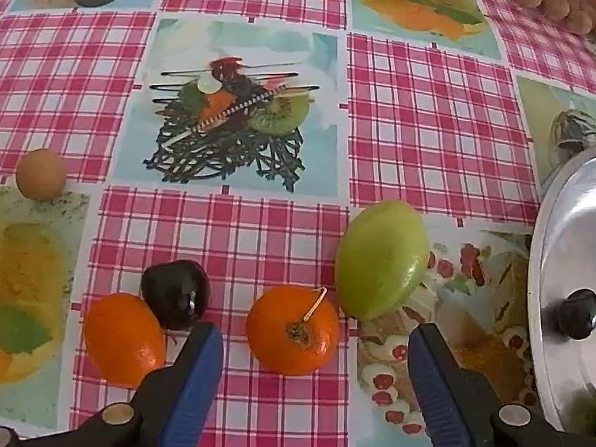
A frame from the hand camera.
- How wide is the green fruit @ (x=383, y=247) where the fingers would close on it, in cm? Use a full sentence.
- The green fruit @ (x=383, y=247) is approximately 3.8 centimetres in width.
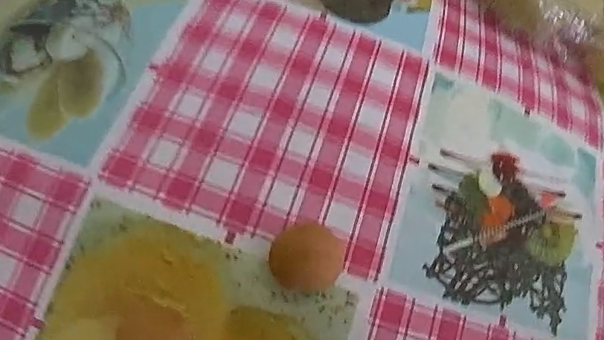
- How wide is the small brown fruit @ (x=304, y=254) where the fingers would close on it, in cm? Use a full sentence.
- The small brown fruit @ (x=304, y=254) is approximately 2.7 centimetres in width.
